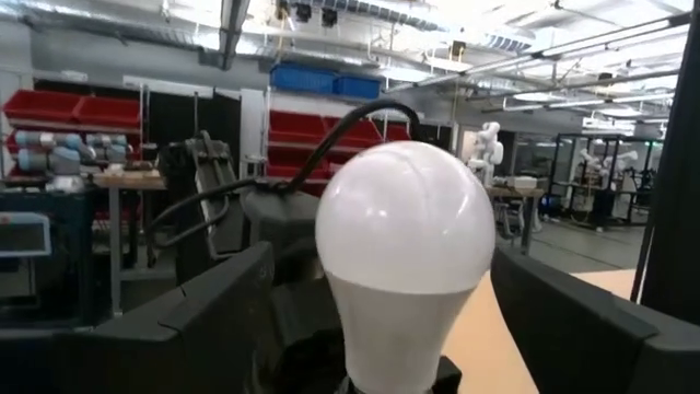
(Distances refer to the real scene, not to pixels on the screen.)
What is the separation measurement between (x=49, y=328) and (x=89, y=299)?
8.90 inches

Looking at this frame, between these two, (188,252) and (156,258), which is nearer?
(188,252)

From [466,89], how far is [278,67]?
3.315 m

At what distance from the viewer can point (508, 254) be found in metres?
0.097

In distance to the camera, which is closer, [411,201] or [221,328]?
[221,328]

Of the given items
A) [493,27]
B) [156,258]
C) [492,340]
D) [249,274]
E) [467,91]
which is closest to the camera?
[249,274]

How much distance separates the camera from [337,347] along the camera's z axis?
0.605 feet

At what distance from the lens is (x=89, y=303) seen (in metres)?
2.049

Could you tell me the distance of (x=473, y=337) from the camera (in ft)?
2.648

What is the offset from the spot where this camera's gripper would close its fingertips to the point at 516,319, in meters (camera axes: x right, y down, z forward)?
(0.032, 0.013, -0.018)

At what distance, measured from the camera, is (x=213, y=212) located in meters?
0.303

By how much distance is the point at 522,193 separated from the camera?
3291 millimetres

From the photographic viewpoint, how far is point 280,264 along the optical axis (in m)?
0.213

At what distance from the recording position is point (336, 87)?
3.244 meters

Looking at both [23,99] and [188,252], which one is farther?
[23,99]

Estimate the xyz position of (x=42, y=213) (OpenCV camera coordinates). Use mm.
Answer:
(-1649, 81, 1861)

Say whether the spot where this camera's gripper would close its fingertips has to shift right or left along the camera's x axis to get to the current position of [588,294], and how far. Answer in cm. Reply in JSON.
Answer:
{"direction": "right", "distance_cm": 3.9}

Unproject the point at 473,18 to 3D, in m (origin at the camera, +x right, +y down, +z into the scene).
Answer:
(1.388, -2.068, 4.019)

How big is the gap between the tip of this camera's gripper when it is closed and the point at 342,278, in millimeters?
15

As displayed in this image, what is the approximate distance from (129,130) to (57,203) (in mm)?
1721

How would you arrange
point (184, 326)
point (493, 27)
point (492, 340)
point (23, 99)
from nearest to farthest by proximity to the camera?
point (184, 326)
point (492, 340)
point (23, 99)
point (493, 27)

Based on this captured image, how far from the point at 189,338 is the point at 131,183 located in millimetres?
2331

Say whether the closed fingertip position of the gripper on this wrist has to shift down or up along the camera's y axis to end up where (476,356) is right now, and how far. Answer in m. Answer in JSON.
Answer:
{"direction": "down", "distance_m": 0.310}

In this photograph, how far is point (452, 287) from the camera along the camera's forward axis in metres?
0.103

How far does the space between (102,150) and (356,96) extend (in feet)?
6.907

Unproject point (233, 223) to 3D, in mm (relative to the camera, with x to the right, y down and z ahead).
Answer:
(-100, 21, 300)

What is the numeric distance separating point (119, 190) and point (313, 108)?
1.888 m
